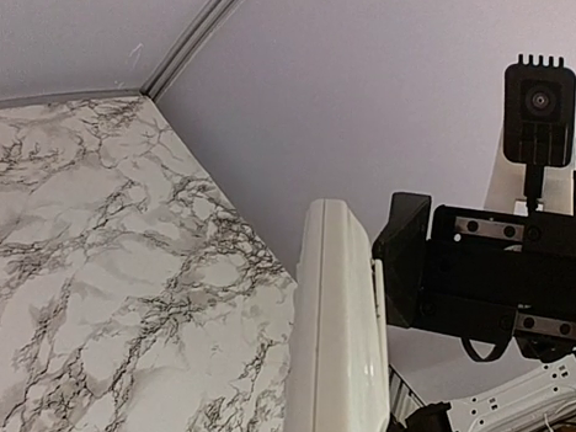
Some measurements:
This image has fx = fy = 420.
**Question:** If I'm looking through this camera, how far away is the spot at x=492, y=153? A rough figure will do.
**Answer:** about 59 centimeters

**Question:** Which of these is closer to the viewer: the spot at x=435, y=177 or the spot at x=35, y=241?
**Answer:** the spot at x=35, y=241

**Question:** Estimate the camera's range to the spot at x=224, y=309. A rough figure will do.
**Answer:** about 57 centimeters

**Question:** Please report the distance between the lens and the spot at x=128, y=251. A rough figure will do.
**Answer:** about 51 centimeters

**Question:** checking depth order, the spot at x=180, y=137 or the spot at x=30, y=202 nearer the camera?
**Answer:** the spot at x=30, y=202

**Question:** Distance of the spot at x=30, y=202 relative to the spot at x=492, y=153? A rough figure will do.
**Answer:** about 66 centimeters

